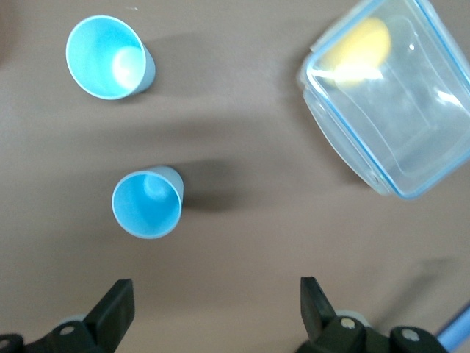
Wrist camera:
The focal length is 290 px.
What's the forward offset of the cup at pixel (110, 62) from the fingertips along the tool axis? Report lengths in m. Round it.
About 0.20 metres
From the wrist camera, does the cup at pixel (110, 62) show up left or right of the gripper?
Left
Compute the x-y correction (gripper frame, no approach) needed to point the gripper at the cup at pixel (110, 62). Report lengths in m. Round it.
0.14 metres to the left, then 0.18 metres up
